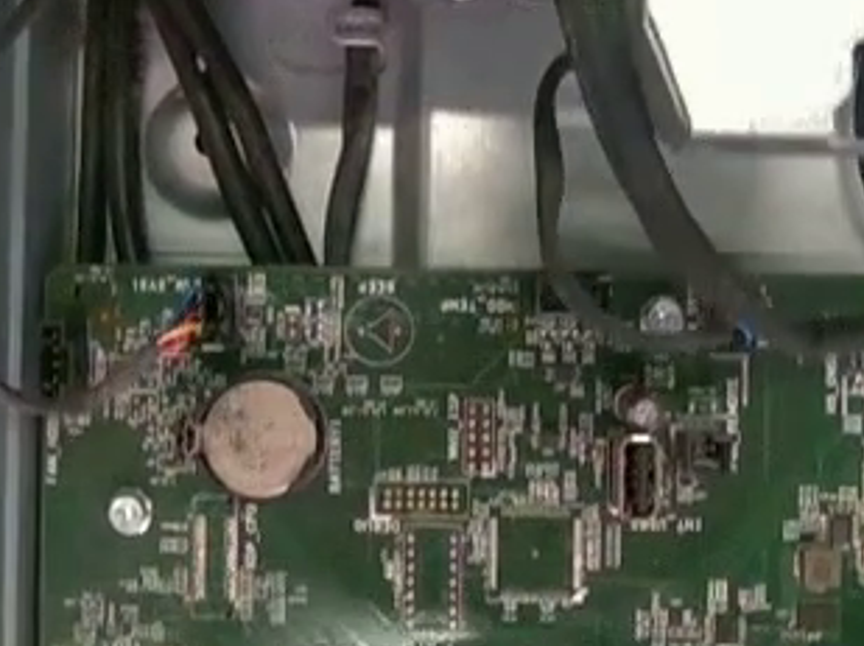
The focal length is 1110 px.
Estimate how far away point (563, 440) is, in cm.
20.0
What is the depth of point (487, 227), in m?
0.213
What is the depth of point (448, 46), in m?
0.214
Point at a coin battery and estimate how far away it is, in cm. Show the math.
Position in the image: (261, 437)
Edge pixels: (262, 378), (262, 499)
Size in the image = 499 - 378 = 121 px
Real size ~ 2.1 cm
Depth = focal length * real size / size in the image = 1110 * 2.1 / 121 = 19.3 cm
